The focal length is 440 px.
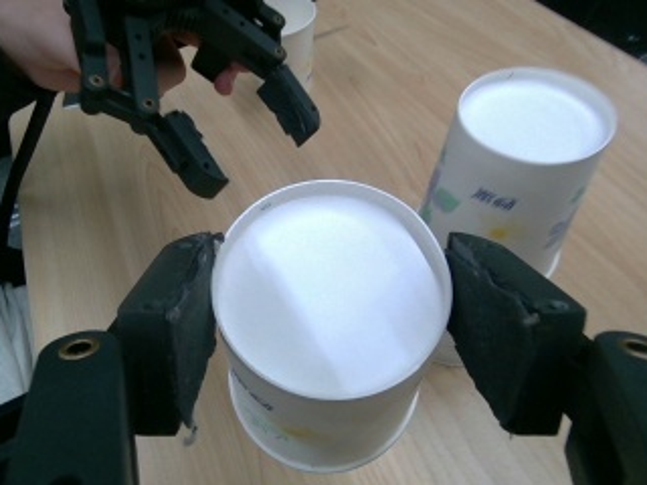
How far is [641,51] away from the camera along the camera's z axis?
1.495 meters

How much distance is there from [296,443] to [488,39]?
503 mm

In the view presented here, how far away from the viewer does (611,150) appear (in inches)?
15.17

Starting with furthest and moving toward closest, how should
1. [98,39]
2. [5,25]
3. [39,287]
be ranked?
1. [39,287]
2. [5,25]
3. [98,39]

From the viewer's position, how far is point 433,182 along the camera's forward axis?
19.8cm

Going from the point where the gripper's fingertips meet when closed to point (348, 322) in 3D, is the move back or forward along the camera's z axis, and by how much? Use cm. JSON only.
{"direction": "back", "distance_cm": 2.5}

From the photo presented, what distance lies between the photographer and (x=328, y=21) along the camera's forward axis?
0.528 metres

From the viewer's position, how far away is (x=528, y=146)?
162 millimetres

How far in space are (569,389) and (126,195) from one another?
0.390 m

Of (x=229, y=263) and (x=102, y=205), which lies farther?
(x=102, y=205)

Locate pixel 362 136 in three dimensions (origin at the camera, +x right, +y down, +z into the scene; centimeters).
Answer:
(3.6, -9.9, 41.3)

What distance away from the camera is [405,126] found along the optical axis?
1.370 ft

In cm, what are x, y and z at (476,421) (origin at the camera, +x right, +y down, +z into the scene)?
(9.1, 10.8, 27.0)

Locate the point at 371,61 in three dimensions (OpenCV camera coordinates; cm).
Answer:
(5.0, -19.5, 47.7)

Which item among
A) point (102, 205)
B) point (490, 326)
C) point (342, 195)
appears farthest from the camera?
point (102, 205)

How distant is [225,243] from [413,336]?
1.70 inches

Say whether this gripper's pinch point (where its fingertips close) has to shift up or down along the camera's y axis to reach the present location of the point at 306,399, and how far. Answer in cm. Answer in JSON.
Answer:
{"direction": "down", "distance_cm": 2.2}

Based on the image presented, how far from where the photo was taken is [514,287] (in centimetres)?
7.7

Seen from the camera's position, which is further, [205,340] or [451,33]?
[451,33]

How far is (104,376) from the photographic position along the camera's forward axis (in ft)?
0.192

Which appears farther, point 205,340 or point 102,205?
point 102,205

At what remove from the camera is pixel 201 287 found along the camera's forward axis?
0.081 metres

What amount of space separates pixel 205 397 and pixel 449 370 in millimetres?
160

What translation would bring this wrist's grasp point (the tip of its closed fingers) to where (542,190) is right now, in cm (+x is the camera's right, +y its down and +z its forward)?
(7.8, -2.5, 5.2)

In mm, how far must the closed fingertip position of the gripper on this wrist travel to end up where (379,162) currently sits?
295
